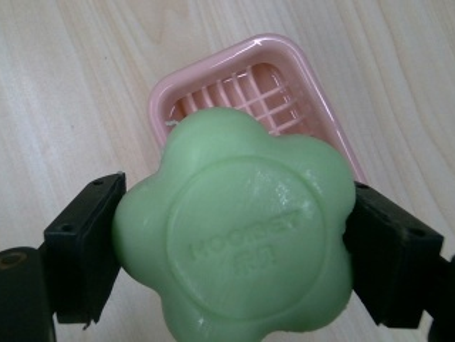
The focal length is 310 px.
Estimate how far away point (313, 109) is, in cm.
15.2
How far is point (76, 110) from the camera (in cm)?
18.1
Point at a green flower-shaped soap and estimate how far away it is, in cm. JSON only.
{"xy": [235, 235], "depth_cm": 6.9}
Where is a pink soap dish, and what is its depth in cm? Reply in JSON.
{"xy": [292, 60], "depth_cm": 15.0}
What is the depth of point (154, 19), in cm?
18.3
